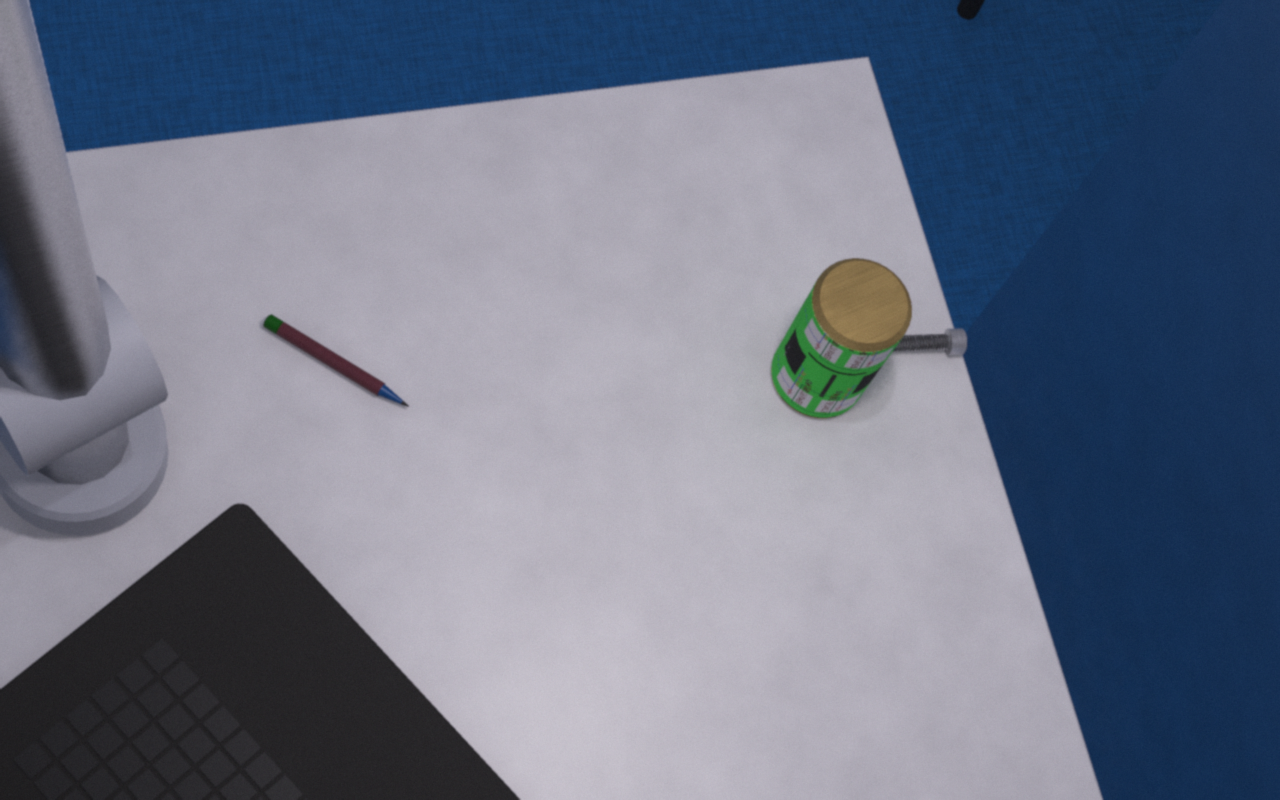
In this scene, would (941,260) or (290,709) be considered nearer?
(290,709)

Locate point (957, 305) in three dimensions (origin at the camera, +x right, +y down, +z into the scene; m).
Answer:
(0.394, -0.117, 2.479)

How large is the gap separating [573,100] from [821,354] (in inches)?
11.39

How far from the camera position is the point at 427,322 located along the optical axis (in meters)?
1.35

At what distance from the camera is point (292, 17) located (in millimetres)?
2473

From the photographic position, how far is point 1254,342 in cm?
160.3

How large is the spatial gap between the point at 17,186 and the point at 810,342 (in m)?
0.54

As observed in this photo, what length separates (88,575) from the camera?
1246 millimetres

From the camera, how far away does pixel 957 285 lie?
2.49 meters

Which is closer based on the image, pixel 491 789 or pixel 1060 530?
pixel 491 789

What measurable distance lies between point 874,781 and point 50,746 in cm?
51.1

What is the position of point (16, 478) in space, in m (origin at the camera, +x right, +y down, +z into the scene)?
(-0.382, 0.048, 1.226)

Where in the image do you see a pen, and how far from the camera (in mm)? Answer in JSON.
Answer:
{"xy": [330, 358], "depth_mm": 1318}

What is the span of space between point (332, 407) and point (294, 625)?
0.505 ft

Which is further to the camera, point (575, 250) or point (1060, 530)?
point (1060, 530)

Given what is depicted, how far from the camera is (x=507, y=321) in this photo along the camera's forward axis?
136.1cm

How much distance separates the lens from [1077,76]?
104.08 inches

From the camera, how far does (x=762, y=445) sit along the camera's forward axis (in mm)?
1359
